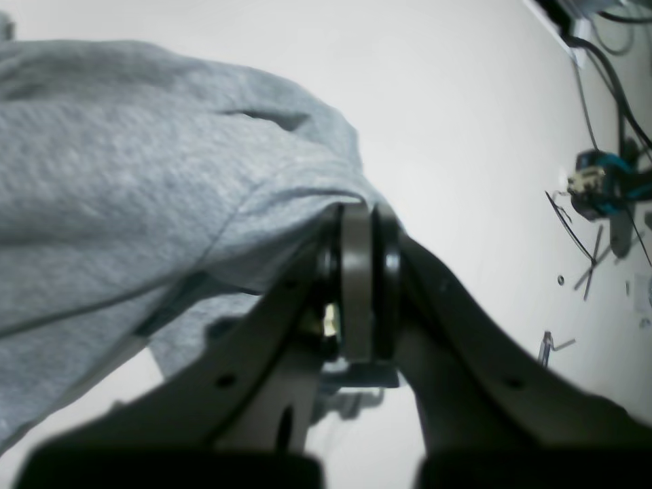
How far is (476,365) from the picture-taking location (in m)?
0.06

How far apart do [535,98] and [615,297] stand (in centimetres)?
30.2

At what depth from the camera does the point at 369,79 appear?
0.30 metres

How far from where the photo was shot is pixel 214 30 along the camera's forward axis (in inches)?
9.82

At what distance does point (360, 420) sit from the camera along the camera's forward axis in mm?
291

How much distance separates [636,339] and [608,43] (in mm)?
433

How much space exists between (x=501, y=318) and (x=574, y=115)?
28.7 cm

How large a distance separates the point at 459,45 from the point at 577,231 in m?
0.27

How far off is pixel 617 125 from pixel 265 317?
0.63 meters

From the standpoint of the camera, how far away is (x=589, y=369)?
1.461ft

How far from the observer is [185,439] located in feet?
0.16

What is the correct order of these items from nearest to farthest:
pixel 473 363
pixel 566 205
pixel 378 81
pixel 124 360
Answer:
pixel 473 363
pixel 124 360
pixel 378 81
pixel 566 205

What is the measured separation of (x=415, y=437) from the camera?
31.5cm

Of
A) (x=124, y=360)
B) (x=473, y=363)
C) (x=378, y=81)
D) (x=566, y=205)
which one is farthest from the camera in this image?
(x=566, y=205)

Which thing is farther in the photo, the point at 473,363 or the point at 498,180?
the point at 498,180

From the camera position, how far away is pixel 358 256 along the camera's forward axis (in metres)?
0.09

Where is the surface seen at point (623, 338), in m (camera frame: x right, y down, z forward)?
(0.423, 0.134, 0.488)

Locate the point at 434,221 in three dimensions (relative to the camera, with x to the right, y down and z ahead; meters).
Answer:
(0.099, -0.021, 0.330)

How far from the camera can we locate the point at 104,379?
20.2 centimetres

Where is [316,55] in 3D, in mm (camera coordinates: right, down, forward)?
(-7, -142, 282)

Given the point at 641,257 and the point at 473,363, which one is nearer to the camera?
the point at 473,363

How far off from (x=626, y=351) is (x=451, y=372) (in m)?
0.61

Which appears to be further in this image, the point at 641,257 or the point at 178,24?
the point at 641,257
